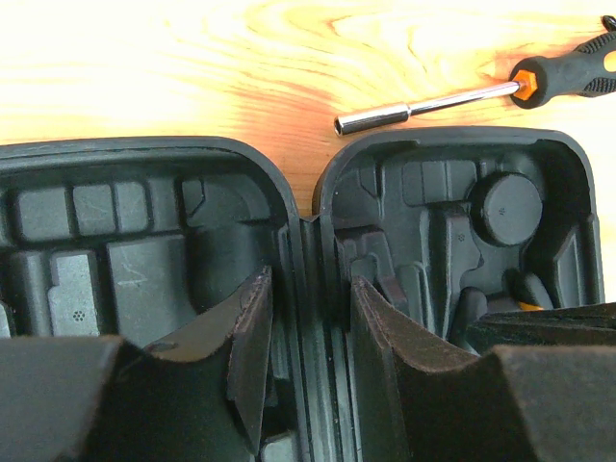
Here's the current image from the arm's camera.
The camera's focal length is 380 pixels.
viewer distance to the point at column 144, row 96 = 14.7 centimetres
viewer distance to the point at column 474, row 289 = 18.1 centimetres
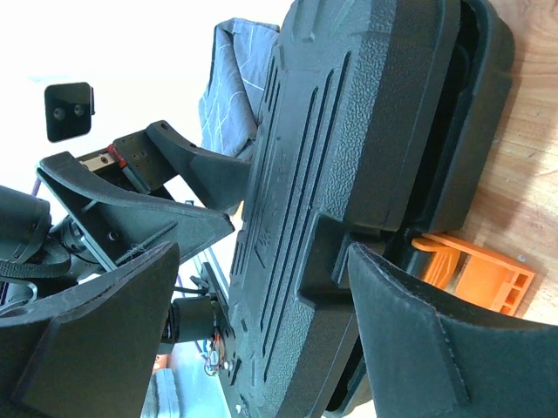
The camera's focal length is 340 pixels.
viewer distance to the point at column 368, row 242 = 14.4 centimetres
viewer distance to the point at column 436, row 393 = 6.9 centimetres
